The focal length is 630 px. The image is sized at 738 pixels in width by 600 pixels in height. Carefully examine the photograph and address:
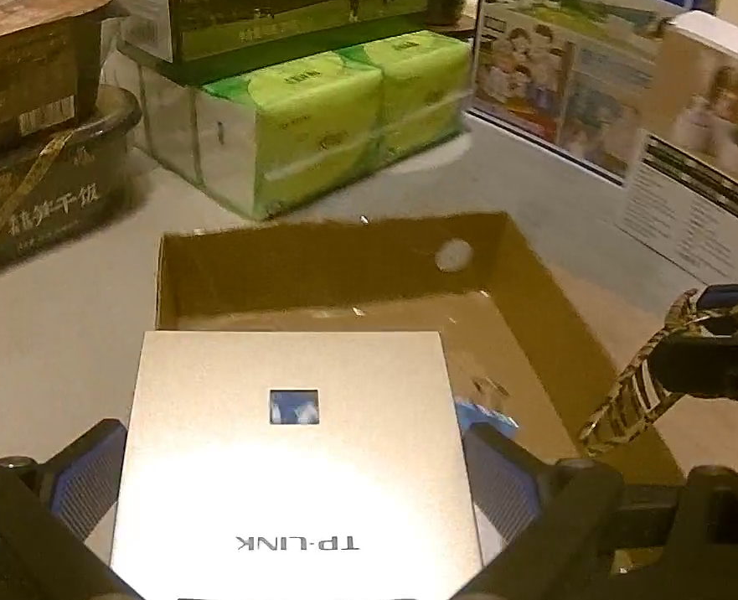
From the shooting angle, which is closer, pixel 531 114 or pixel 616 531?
pixel 616 531

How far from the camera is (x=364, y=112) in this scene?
0.484 meters

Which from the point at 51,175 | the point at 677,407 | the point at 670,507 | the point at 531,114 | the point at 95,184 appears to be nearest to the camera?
the point at 670,507

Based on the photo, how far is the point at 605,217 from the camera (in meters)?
0.522

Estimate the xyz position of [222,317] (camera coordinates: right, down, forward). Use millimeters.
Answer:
(-90, 11, 378)

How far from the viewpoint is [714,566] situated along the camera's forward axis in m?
0.065

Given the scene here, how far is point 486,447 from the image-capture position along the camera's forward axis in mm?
133

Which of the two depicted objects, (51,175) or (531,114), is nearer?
(51,175)

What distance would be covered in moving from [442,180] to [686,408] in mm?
286

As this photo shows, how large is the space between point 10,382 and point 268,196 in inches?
8.94

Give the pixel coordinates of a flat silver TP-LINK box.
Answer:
(293, 461)

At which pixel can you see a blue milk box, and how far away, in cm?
(575,7), 51.5 cm

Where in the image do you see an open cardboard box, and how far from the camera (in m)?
(332,259), 0.375 m

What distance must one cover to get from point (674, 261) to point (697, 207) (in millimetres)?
54

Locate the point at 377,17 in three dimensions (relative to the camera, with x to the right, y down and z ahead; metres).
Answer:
(0.012, -0.255, 0.527)

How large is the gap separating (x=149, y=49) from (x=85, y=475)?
414 millimetres

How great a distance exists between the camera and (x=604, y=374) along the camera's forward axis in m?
0.302

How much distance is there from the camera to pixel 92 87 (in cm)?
40.8

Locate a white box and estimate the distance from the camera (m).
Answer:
(725, 134), 0.400 m

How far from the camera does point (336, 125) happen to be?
465mm

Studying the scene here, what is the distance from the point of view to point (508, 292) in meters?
0.393
